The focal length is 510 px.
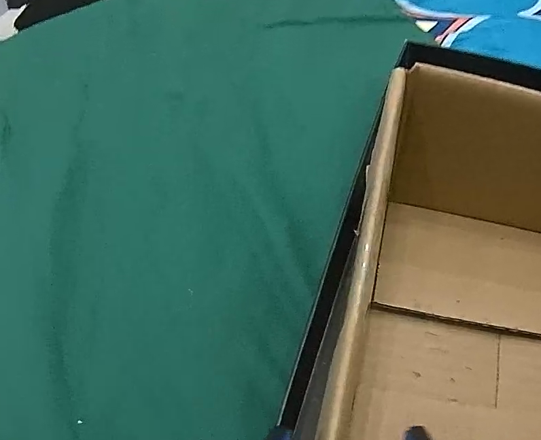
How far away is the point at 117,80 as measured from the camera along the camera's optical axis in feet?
1.286

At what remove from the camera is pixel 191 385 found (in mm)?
227

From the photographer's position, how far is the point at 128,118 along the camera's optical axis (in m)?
0.359

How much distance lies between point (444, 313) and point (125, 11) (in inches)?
16.44

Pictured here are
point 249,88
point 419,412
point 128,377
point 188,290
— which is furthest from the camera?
point 249,88

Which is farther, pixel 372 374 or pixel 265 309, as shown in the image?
pixel 265 309

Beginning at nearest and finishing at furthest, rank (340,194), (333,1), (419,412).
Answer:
1. (419,412)
2. (340,194)
3. (333,1)

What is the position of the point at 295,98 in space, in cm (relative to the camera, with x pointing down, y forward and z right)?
(-8.5, 34.6, 1.6)

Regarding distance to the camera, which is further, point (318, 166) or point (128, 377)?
point (318, 166)

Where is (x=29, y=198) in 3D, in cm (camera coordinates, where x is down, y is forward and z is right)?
(-2.1, 32.6, -16.8)

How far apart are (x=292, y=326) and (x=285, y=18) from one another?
285mm

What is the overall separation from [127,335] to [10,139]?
0.225 m

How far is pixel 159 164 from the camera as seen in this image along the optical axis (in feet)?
1.061

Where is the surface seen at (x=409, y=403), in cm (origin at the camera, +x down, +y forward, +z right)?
(7.5, 19.3, 5.7)

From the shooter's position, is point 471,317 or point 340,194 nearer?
point 471,317

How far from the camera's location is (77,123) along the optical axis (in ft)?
1.201

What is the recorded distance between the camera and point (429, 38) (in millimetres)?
380

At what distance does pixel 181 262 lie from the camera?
0.895 ft

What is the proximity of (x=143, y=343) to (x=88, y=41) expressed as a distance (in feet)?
1.060

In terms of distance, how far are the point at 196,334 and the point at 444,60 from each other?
23.5cm

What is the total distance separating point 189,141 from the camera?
1.091ft

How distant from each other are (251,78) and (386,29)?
12.1cm

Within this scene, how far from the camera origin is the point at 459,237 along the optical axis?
0.789 ft
